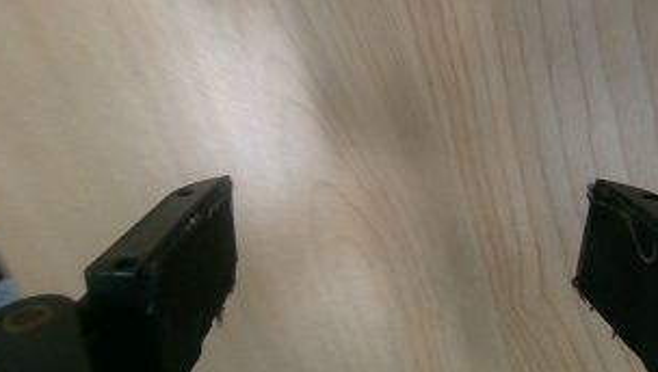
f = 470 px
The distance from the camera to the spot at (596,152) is 15.3 cm.
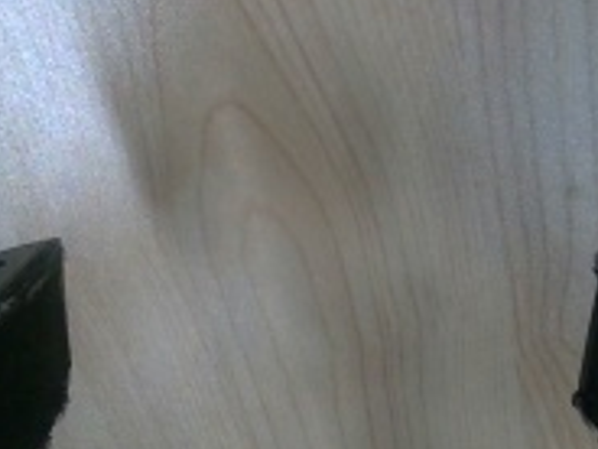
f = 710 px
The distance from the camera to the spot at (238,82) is 12.9 cm.
